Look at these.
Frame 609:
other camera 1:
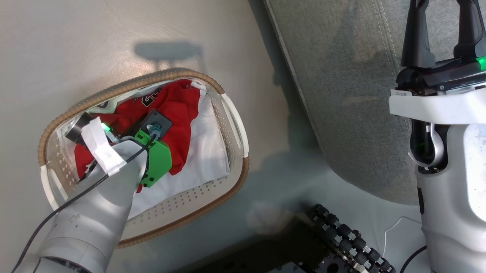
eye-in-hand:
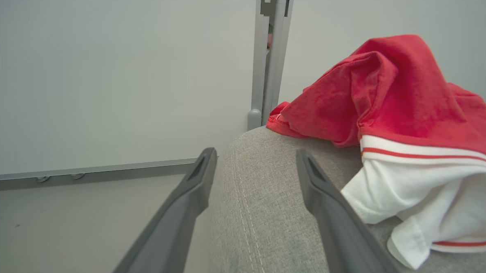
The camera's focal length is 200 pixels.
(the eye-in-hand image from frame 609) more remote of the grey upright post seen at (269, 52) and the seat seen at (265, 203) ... the grey upright post
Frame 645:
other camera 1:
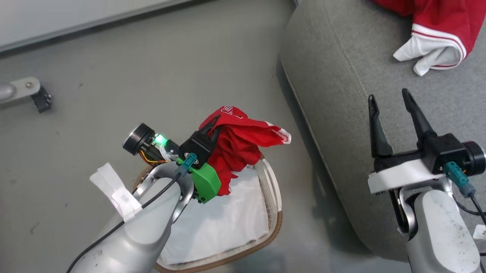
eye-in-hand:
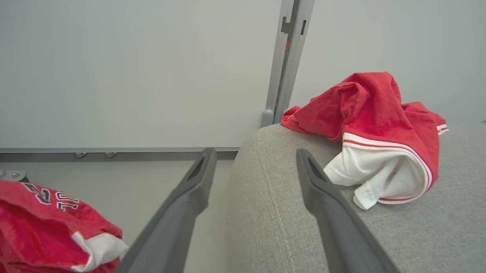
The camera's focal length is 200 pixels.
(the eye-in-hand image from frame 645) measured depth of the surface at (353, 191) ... 23 cm
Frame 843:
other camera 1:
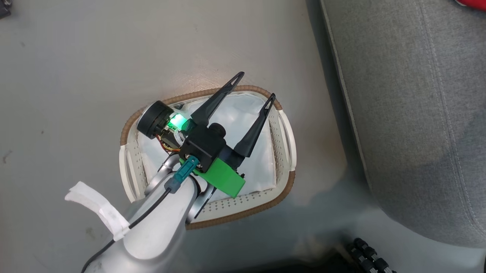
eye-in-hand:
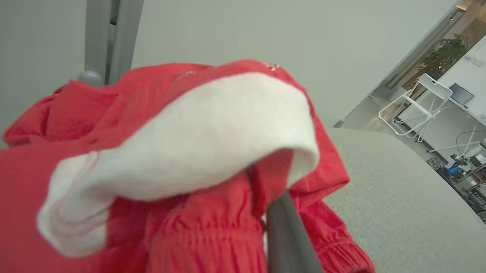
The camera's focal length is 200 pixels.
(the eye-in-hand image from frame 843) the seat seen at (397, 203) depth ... 29 cm
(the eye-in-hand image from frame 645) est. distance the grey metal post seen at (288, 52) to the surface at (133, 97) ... 48 cm
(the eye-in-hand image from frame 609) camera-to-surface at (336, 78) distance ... 17 cm
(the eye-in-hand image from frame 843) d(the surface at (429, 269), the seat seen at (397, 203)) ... 10 cm
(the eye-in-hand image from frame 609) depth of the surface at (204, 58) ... 50 cm
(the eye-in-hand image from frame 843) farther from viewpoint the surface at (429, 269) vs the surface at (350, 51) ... the surface at (350, 51)
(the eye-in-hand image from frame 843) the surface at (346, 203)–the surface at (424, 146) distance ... 336 cm
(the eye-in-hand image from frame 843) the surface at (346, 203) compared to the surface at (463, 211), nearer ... the surface at (346, 203)
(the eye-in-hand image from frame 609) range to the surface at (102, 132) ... 55 cm
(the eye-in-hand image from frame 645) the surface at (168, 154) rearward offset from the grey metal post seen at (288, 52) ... 23 cm
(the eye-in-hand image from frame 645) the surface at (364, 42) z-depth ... 59 cm
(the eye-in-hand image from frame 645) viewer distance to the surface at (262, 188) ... 28 cm
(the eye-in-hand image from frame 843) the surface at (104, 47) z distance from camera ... 40 cm
